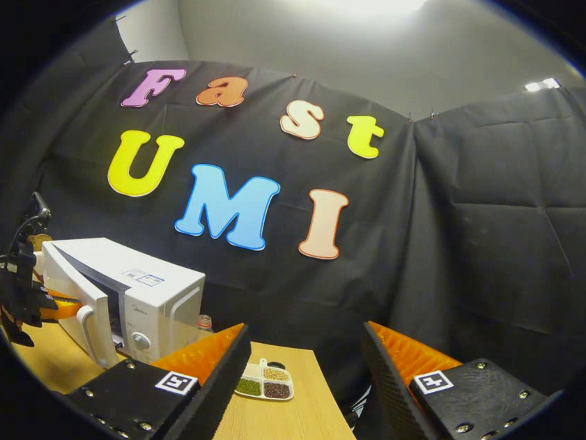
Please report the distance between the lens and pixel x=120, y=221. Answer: 28.6 inches
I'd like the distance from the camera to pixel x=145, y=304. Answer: 12.4 inches
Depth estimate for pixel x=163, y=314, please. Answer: 13.5 inches
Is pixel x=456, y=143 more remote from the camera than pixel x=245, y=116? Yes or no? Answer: No
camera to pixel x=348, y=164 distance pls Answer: 35.8 inches
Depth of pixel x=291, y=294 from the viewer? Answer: 32.4 inches
